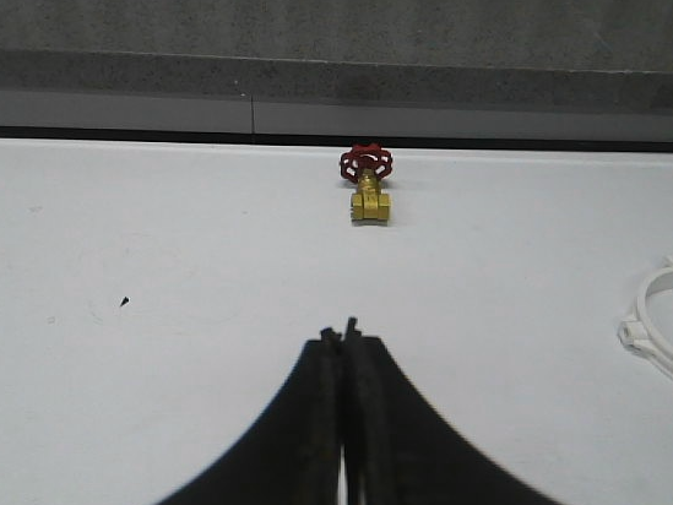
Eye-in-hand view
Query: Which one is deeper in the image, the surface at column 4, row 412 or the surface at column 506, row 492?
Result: The surface at column 4, row 412
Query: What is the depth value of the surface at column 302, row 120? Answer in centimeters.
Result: 62.9 cm
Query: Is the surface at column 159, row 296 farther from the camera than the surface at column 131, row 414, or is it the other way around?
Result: The surface at column 159, row 296
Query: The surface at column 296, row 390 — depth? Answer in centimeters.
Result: 10.1 cm
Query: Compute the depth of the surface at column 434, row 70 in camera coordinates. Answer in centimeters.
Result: 59.0 cm
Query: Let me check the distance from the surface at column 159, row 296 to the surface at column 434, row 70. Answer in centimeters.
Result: 33.8 cm
